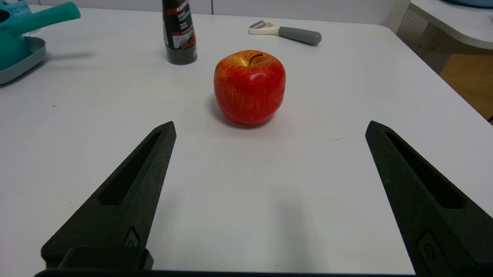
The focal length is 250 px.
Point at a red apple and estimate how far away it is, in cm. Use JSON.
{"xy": [249, 86], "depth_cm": 24.0}
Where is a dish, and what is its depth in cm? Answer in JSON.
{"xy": [21, 64], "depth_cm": 33.2}
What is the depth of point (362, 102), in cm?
32.9
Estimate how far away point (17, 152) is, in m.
0.244
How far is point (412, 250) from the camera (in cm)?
8.2
